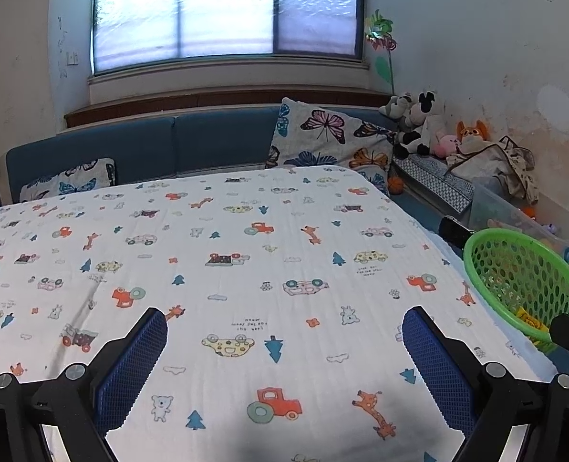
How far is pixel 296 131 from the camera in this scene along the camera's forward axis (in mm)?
1252

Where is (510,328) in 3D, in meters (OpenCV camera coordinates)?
(0.274, 0.119, 0.264)

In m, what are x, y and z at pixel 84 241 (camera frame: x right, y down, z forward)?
(-0.338, 0.018, 0.413)

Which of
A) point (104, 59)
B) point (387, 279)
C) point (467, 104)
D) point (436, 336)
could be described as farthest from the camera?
point (104, 59)

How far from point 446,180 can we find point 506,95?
0.481m

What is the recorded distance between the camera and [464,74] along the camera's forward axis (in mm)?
1060

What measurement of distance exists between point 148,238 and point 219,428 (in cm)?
31.6

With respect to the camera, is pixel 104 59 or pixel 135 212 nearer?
pixel 135 212

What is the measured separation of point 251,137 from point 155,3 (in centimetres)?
138.2

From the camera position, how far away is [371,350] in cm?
26.2

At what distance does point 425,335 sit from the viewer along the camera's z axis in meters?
0.086

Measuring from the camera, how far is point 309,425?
0.647ft

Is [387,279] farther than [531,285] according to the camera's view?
No

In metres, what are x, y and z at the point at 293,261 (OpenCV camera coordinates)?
(0.012, 0.040, 0.386)

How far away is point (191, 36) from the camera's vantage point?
5.405 ft

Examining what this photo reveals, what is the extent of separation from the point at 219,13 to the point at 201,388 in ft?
7.179

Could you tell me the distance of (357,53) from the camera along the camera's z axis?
193.8 centimetres

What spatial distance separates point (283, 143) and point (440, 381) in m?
1.278

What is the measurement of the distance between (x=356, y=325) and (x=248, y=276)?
14.3cm

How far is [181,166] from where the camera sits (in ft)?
4.245

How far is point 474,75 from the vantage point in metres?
1.002

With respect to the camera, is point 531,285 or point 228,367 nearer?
point 228,367

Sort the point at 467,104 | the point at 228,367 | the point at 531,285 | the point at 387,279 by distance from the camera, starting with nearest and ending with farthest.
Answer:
the point at 228,367, the point at 387,279, the point at 531,285, the point at 467,104
